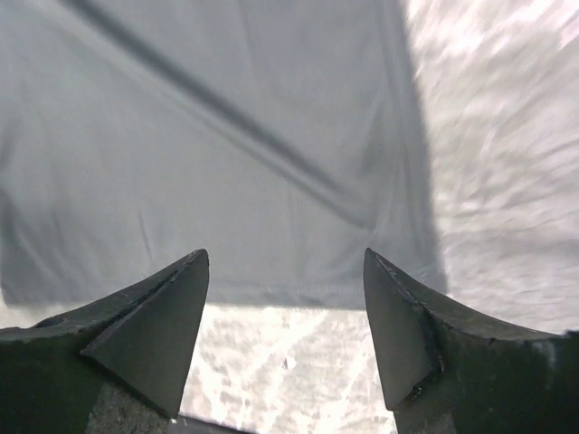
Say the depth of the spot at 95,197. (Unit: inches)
12.3 in.
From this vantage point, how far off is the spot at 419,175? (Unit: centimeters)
20.9 cm.
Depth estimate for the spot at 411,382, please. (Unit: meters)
0.085 m.
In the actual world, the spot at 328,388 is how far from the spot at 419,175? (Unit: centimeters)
16.6 cm.
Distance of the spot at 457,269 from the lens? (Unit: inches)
8.3 in.
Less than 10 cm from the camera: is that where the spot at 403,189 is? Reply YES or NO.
NO.
